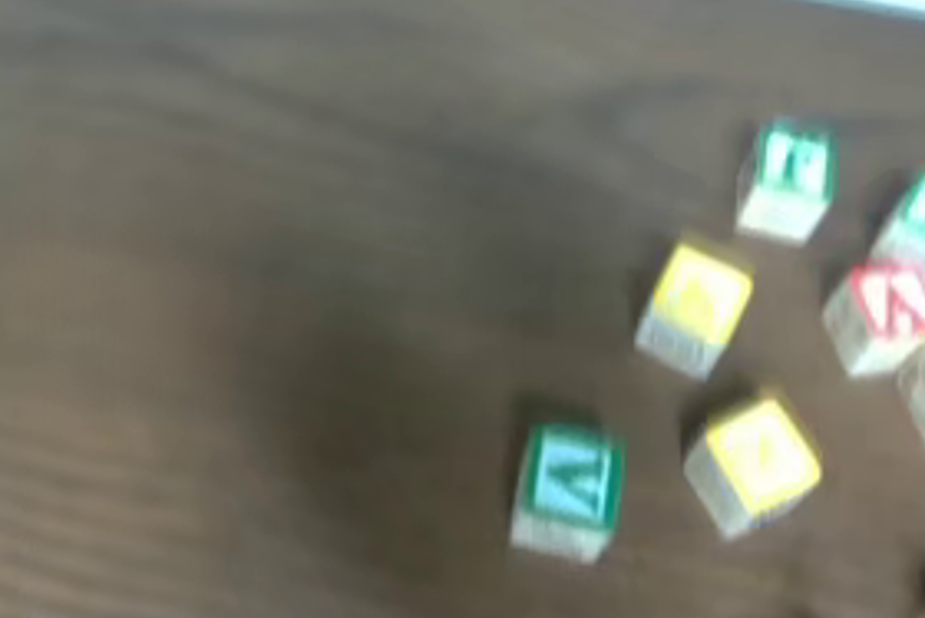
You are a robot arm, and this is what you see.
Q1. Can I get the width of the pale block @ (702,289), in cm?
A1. Somewhere near 3.1 centimeters.

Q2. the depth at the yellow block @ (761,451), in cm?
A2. Looks like 35.8 centimeters.

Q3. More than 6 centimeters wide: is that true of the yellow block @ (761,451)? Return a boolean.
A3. False

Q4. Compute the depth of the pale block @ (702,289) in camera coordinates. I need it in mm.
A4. Around 391 millimeters.

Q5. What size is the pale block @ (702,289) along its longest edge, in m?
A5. About 0.045 meters.

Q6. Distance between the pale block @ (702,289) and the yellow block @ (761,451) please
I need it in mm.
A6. About 62 millimeters apart.

